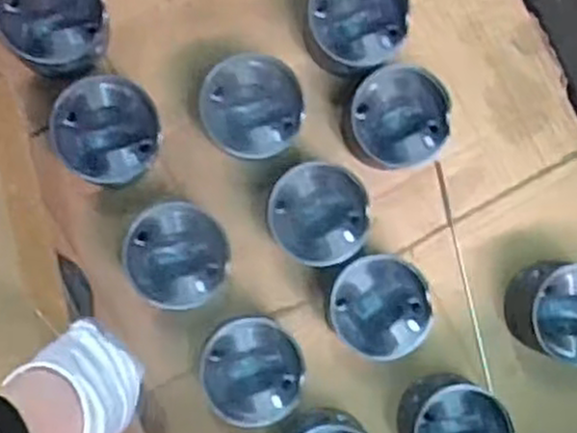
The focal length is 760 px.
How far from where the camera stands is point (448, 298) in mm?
731

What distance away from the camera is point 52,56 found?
0.63 meters

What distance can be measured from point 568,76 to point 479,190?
137 mm

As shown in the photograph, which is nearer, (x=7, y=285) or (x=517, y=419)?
(x=7, y=285)

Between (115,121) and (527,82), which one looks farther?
(527,82)

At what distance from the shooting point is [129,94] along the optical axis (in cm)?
64.9

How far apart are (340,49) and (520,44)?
0.601ft

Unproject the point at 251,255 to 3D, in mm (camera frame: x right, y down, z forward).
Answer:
(-35, 37, 725)

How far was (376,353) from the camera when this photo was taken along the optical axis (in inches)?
25.87

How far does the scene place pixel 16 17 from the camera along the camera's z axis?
64.6 cm

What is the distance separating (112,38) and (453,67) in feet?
1.05

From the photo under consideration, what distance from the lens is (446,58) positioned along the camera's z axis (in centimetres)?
72.1

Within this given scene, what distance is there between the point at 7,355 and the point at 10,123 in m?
0.17

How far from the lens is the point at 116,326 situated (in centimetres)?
70.0

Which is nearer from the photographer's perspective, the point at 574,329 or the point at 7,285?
the point at 7,285

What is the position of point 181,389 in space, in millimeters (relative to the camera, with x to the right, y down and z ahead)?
(-101, 163, 726)

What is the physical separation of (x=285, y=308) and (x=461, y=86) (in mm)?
270

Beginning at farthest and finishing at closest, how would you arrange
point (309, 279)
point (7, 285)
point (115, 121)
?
1. point (309, 279)
2. point (115, 121)
3. point (7, 285)

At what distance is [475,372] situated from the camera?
0.72m

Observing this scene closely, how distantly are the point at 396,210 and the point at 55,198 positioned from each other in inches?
12.51

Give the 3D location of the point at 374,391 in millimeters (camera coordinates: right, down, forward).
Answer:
(81, 165, 721)

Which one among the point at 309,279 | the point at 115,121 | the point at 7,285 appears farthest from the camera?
the point at 309,279

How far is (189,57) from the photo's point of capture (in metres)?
0.71
